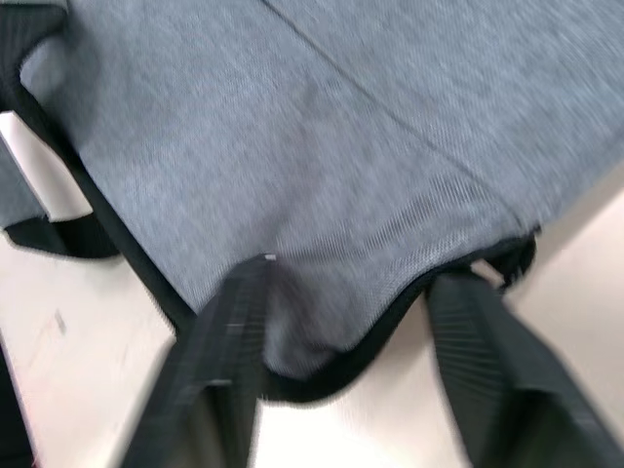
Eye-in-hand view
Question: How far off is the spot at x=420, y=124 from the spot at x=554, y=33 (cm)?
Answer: Just about 3.9 centimeters.

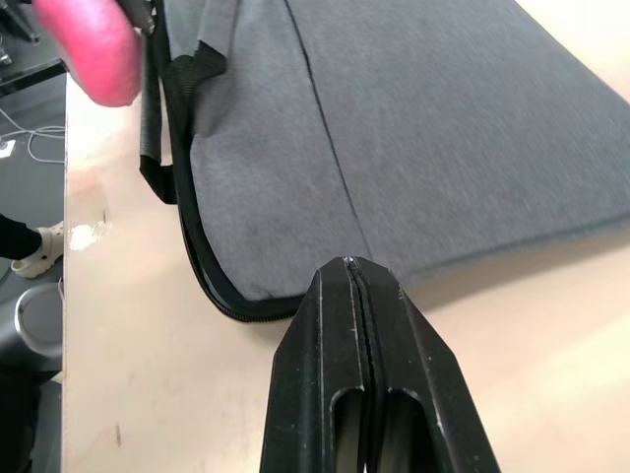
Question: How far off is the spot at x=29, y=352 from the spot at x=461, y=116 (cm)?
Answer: Just about 43.2 centimeters.

